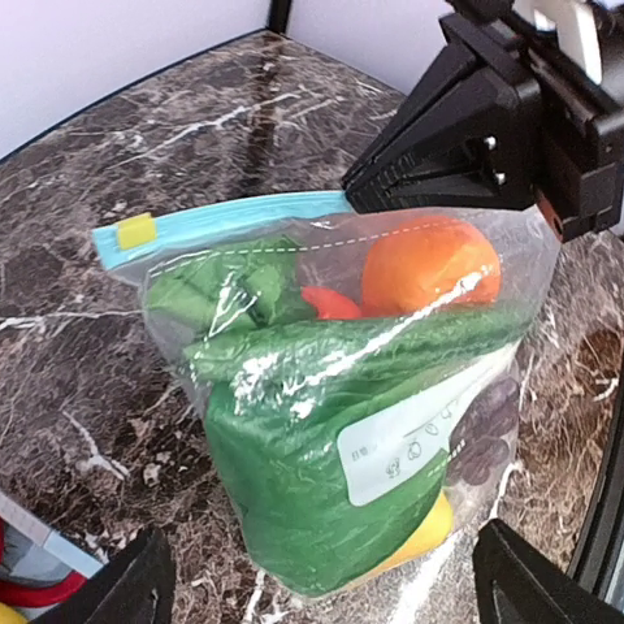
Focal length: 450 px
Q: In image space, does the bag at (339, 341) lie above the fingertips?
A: Yes.
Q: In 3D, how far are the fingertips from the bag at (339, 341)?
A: Something like 9.1 cm.
